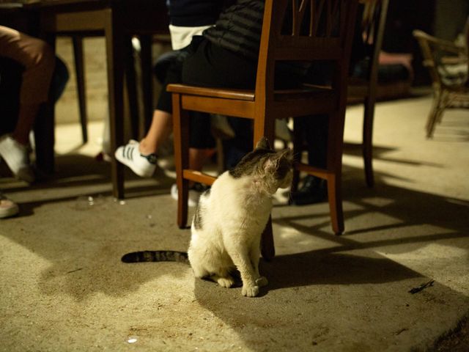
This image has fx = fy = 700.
Which is the more distant of the cat at (234, 221) and the white sneaker at (136, 159)?
A. the white sneaker
B. the cat
Answer:
A.
Quick check: width of the white sneaker at (136, 159)?
A. 0.2 ft
B. 0.3 ft
Answer:
B.
Planning a pinch grasp: is the chair leg at (181, 157) narrower than the 0.1 ft finger gap?
A. Yes
B. No
Answer:
B.
Not the pixel distance, the real one: how far is the white sneaker at (136, 159) from the chair seat at (249, 93)?
A. 2.2 ft
B. 3.3 ft
Answer:
A.
check: width of the cat at (234, 221) < 2 ft?
A. Yes
B. No
Answer:
A.
What would a ruler say the chair seat at (249, 93) is, lengthwise?
A. 2.5 ft
B. 1.7 ft
Answer:
B.
